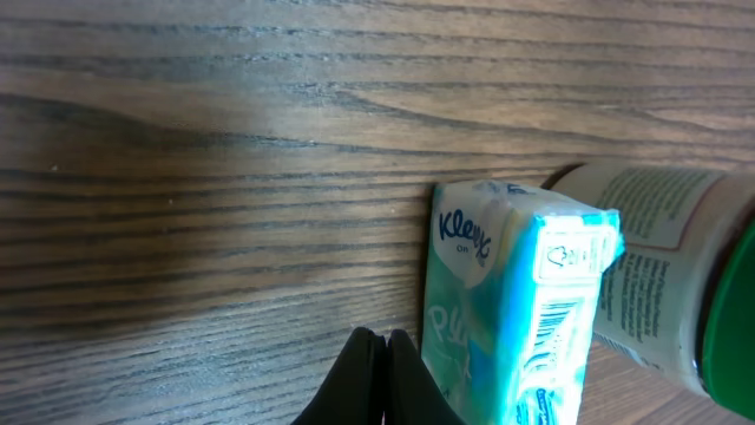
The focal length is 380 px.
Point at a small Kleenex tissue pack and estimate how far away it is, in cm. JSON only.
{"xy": [525, 246], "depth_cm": 8.4}
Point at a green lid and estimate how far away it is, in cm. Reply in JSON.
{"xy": [727, 361], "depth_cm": 9.0}
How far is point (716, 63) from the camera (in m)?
0.180
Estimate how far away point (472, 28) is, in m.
0.121
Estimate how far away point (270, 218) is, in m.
0.107
